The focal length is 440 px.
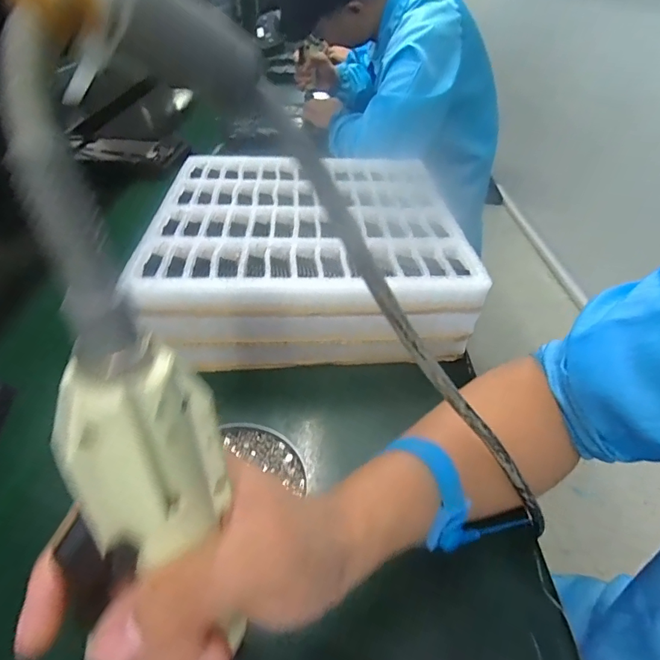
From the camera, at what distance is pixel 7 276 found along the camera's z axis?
61.6cm

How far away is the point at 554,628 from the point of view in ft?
0.917

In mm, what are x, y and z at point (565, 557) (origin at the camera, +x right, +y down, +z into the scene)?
(512, 495, 960)

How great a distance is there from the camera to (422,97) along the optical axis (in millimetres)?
750

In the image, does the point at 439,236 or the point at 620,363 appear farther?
the point at 439,236

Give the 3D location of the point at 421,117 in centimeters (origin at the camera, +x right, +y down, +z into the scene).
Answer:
(16.3, -37.8, 78.6)

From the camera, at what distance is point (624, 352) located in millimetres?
268

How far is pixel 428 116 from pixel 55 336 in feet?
2.328

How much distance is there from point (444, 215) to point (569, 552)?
0.852 m

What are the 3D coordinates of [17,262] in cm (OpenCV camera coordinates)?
(-44.1, -9.6, 62.4)

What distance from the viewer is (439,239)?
47.5cm

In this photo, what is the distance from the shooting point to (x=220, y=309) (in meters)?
0.402

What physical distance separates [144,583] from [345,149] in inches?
32.88

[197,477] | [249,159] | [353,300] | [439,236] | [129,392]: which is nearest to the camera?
[129,392]

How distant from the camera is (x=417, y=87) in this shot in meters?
0.736

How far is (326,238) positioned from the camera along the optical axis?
47.1 centimetres

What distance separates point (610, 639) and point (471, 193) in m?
0.794

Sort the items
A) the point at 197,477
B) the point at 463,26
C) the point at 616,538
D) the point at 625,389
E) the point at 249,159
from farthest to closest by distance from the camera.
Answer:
the point at 616,538 > the point at 463,26 > the point at 249,159 > the point at 625,389 > the point at 197,477

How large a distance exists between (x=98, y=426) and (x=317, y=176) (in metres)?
0.523

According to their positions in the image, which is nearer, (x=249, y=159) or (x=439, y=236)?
(x=439, y=236)

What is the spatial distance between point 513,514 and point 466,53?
772 millimetres

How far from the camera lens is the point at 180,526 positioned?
0.464 feet
